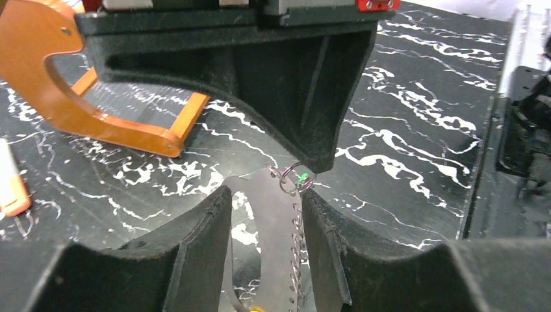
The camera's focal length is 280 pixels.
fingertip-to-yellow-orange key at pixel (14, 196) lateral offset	Left by 26.4 cm.
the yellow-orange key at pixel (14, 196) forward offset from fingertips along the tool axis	7.2 cm.
